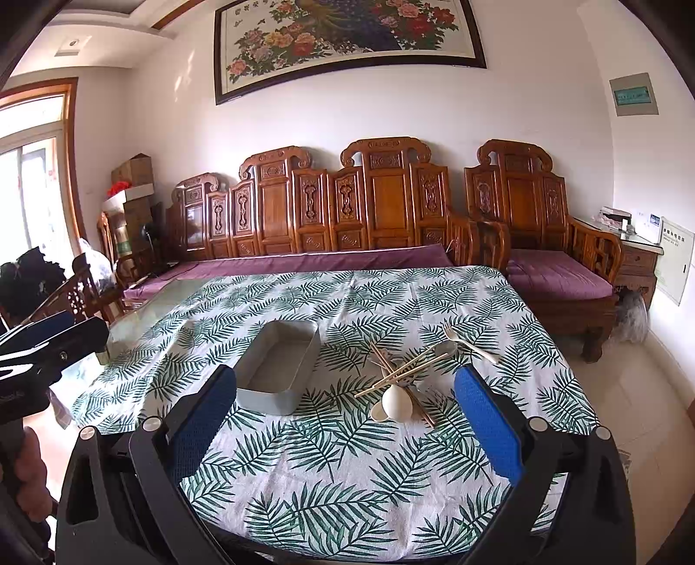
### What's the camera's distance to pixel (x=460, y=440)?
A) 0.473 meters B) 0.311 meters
B

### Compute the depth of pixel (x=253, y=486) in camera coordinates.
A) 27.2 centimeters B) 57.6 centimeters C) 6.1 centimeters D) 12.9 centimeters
A

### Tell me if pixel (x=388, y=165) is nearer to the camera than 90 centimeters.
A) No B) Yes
A

